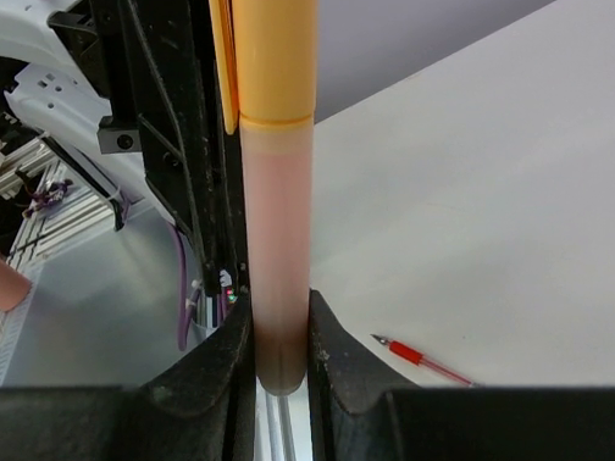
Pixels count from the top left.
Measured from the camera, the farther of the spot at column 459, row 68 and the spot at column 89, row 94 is the spot at column 459, row 68.
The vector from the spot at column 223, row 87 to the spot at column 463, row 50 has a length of 66.2 cm.
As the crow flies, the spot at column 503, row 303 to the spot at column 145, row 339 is 40.6 cm.
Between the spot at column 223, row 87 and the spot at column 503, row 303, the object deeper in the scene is the spot at column 503, row 303.
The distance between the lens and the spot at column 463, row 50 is 67.4 cm.
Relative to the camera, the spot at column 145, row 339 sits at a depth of 57.4 cm.
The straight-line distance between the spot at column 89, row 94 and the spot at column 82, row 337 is 35.4 cm.
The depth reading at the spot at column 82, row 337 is 63.5 cm.
